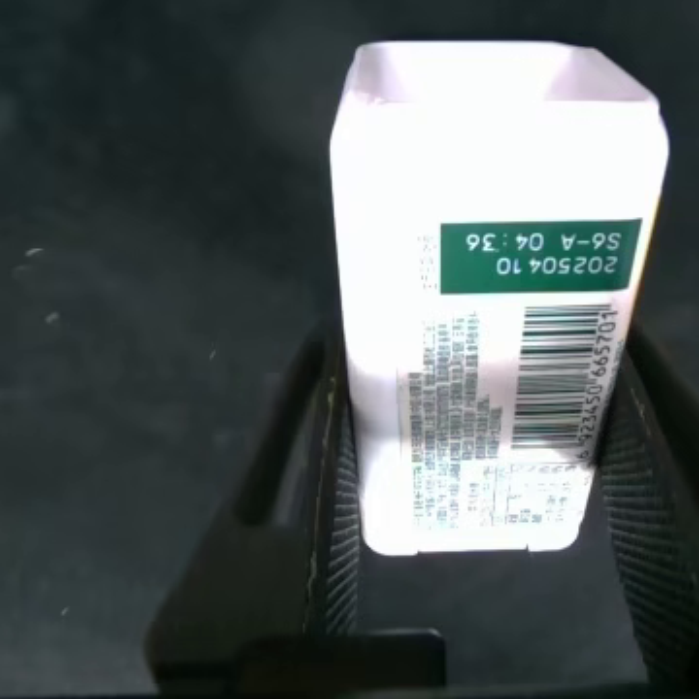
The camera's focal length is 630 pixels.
Question: Can you estimate how wide the small white carton actually is?
Answer: 4.1 centimetres

Question: What's the range from the camera to the small white carton?
Answer: 8.7 centimetres

Question: How much does the small white carton measure along its longest side?
Answer: 8.7 centimetres

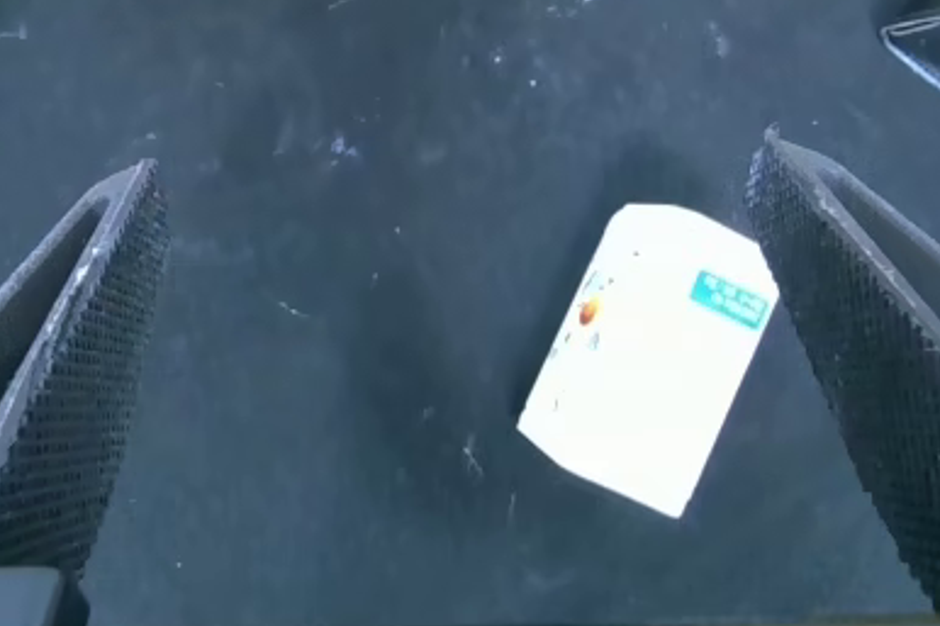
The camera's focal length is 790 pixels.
Question: Can you estimate how wide the carton actually is?
Answer: 5.1 centimetres

Question: What's the range from the camera to the carton?
Answer: 21.5 centimetres

Question: How much does the carton measure along its longest side?
Answer: 7.8 centimetres

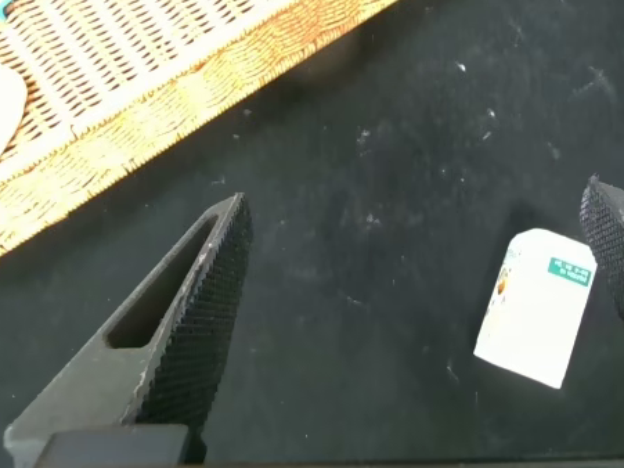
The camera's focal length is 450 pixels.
Question: What's the range from the camera to the carton?
Answer: 24.0 centimetres

